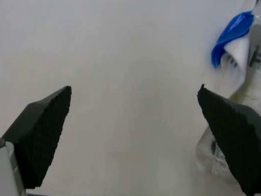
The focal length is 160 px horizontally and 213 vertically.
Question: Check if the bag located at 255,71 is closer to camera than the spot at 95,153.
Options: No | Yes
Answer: Yes

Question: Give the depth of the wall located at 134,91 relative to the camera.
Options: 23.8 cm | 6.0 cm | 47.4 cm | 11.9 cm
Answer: 47.4 cm

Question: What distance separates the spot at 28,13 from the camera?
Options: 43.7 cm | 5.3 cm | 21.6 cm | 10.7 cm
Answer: 43.7 cm

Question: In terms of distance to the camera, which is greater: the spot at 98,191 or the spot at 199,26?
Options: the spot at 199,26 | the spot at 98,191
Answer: the spot at 98,191

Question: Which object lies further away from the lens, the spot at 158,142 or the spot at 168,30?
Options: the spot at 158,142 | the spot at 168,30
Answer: the spot at 158,142

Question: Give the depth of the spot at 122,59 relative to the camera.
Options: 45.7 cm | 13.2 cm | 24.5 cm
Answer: 45.7 cm

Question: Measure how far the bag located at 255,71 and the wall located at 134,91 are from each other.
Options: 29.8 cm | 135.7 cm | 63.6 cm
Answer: 29.8 cm

